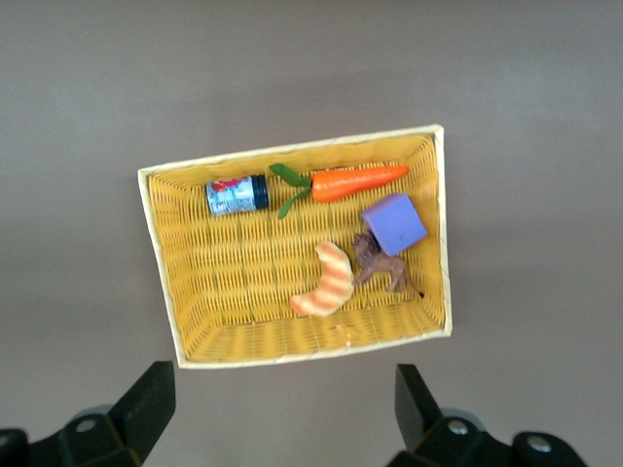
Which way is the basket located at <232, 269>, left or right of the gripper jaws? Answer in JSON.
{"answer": "left"}

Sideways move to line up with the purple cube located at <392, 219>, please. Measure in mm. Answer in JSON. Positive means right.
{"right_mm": 118}

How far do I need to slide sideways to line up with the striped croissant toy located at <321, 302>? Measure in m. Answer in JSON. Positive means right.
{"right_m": 0.026}

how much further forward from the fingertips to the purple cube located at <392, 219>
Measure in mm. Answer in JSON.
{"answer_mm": 338}

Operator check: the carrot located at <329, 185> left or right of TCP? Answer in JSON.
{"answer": "right"}

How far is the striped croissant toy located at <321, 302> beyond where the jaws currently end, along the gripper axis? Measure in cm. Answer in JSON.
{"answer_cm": 37.2}

